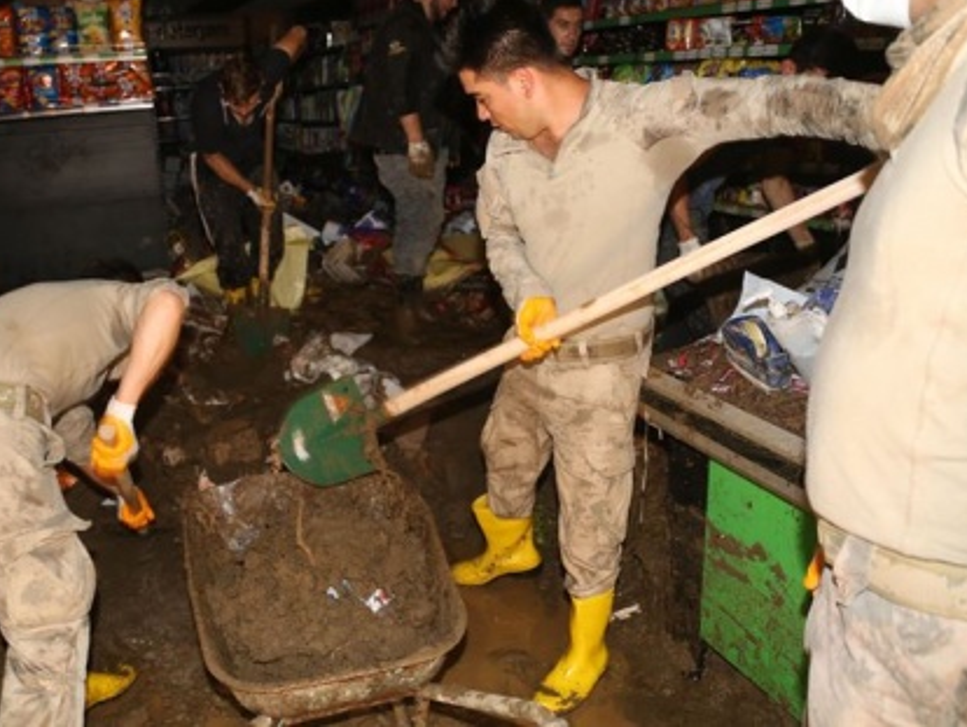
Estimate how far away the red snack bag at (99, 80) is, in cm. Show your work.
Edges: (99, 61), (99, 105)
True size ≈ 33.6 cm
Size in the image = 105 - 61 = 44 px
Focal length ≈ 850 px
Depth = focal length · true size / size in the image = 850 · 33.6 / 44 = 649.1 cm
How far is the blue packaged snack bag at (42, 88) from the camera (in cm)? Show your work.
Edges: (44, 65), (44, 111)
True size ≈ 34.1 cm
Size in the image = 111 - 65 = 46 px
Depth = focal length · true size / size in the image = 850 · 34.1 / 46 = 630.1 cm
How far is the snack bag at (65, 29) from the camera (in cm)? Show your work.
Edges: (60, 5), (65, 54)
True size ≈ 36.0 cm
Size in the image = √((65 - 60)² + (54 - 5)²) = 49 px
Depth = focal length · true size / size in the image = 850 · 36.0 / 49 = 624.5 cm
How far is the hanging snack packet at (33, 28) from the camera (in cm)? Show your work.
Edges: (31, 5), (34, 57)
True size ≈ 37.6 cm
Size in the image = √((34 - 31)² + (57 - 5)²) = 52 px
Depth = focal length · true size / size in the image = 850 · 37.6 / 52 = 614.6 cm
